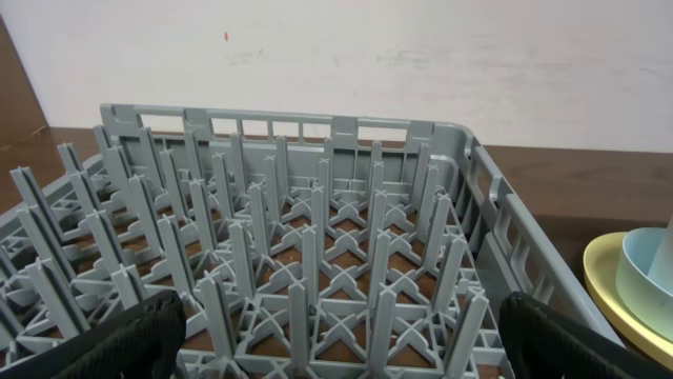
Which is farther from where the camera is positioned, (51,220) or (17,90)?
(17,90)

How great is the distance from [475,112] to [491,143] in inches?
2.80

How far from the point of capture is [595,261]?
13.37 inches

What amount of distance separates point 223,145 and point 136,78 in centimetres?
27.5

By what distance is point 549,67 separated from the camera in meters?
0.546

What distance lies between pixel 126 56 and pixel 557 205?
0.693 meters

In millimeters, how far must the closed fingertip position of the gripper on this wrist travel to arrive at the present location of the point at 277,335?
182

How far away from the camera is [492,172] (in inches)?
12.35

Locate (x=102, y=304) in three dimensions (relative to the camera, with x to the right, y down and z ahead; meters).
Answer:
(-0.192, 0.093, 0.274)

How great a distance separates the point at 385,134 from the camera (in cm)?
61.9

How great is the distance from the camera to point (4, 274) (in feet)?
0.986

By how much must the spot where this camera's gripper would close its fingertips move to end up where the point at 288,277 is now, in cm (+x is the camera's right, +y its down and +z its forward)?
(-4.3, 4.3, 20.4)

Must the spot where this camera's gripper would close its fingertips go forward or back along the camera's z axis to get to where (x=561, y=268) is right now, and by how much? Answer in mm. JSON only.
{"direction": "forward", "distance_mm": 111}

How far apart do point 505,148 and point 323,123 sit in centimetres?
36.1

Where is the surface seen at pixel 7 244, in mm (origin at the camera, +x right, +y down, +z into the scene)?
(-327, 54, 333)

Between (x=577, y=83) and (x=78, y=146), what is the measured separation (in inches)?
32.51

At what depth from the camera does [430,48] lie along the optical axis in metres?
0.538

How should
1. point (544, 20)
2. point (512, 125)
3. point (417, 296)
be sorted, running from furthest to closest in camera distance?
point (512, 125) → point (544, 20) → point (417, 296)

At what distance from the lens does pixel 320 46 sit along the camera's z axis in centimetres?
54.1

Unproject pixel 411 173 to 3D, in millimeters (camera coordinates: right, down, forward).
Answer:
(92, -22, 434)

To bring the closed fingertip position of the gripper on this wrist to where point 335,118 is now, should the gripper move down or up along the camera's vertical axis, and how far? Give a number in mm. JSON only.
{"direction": "up", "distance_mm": 120}

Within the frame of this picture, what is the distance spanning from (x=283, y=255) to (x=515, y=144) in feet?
1.596

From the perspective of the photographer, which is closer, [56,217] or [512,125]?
[56,217]

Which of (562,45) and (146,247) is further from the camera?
(562,45)

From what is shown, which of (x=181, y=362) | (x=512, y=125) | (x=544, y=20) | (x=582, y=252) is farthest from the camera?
(x=512, y=125)

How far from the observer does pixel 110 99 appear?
0.595 m

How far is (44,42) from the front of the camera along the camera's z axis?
55.0cm
